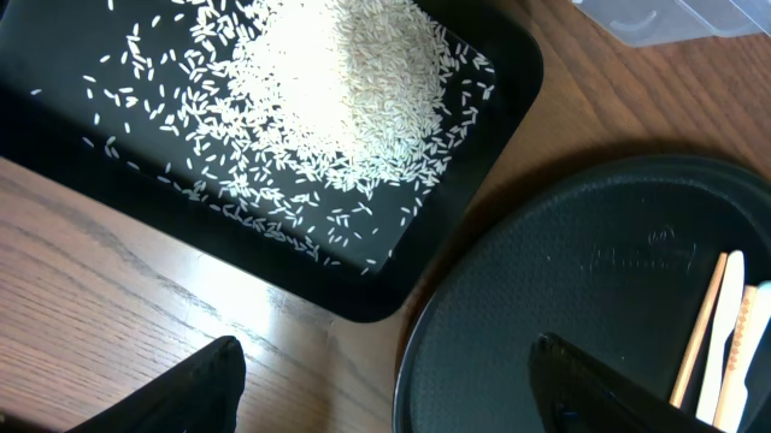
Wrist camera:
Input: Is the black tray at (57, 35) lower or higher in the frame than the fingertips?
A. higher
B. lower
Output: A
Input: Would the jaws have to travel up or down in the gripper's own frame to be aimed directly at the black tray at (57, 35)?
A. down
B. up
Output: B
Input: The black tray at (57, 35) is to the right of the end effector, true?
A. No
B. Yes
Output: A
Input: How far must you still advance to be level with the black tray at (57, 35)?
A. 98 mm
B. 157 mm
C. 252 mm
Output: B
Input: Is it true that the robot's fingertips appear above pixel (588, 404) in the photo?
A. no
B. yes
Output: B
